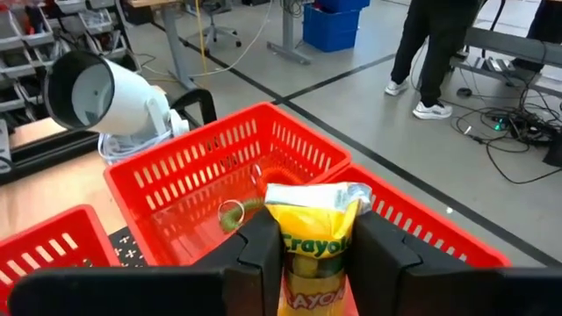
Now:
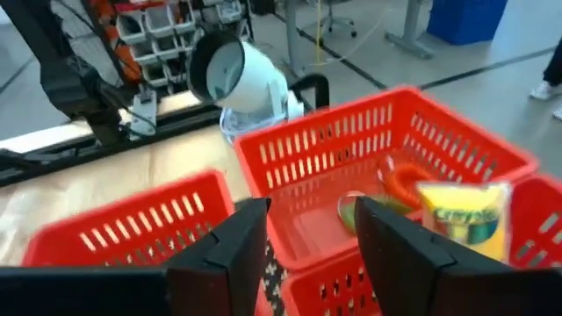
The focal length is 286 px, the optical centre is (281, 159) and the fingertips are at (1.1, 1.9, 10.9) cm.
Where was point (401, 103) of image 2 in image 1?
[261, 116]
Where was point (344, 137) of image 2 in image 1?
[217, 152]
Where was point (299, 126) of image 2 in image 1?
[170, 148]
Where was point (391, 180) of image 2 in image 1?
[260, 184]
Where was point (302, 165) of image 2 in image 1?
[182, 182]
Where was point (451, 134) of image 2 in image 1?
[300, 139]
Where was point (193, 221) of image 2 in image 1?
[67, 261]
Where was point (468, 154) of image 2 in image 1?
[313, 154]
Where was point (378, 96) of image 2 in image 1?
[241, 112]
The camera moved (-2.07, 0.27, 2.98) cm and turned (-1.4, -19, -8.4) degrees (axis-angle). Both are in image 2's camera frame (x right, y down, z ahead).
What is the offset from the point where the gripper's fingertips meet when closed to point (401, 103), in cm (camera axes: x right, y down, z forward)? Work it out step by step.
Same point in image 1: (261, 116)
Lens distortion: small
With the camera's turn undone = (261, 116) rotated by (1.4, 19, 8.4) degrees = (365, 112)
Shift in x = 365 - 401 = -36 px
Pixels from centre = 365 - 281 = 84 px
Depth = (focal length × move right - pixels from centre × move ahead) / shift = (286 × (-2.07) - 84 × 2.98) / (-36) = (-592.02 - 250.32) / (-36) = -842.34 / (-36) = 23.4 cm
Right of the camera = (x - centre x) × depth / focal length = (401 - 281) × 23.4 / 286 = 9.8 cm
Down from the camera = (y - centre y) × depth / focal length = (103 - 159) × 23.4 / 286 = -4.6 cm
From the fingertips = (right, down, depth) - fingertips = (9.8, -4.6, 23.4) - (1.1, 1.9, 10.9) = (8.7, -6.5, 12.5) cm
Would closing now pinch that exact spot? no
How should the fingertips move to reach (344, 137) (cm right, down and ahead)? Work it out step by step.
Same point in image 1: (217, 152)
Lens distortion: small
With the camera's turn undone = (217, 152) rotated by (1.4, 19, 8.4) degrees = (315, 143)
Shift in x = 315 - 344 = -29 px
Pixels from centre = 315 - 281 = 34 px
Depth = (focal length × move right - pixels from centre × move ahead) / shift = (286 × (-2.07) - 34 × 2.98) / (-29) = (-592.02 - 101.32) / (-29) = -693.34 / (-29) = 23.9 cm
Right of the camera = (x - centre x) × depth / focal length = (344 - 281) × 23.9 / 286 = 5.3 cm
Down from the camera = (y - centre y) × depth / focal length = (137 - 159) × 23.9 / 286 = -1.8 cm
From the fingertips = (right, down, depth) - fingertips = (5.3, -1.8, 23.9) - (1.1, 1.9, 10.9) = (4.2, -3.7, 13.0) cm
Would closing now pinch that exact spot? no
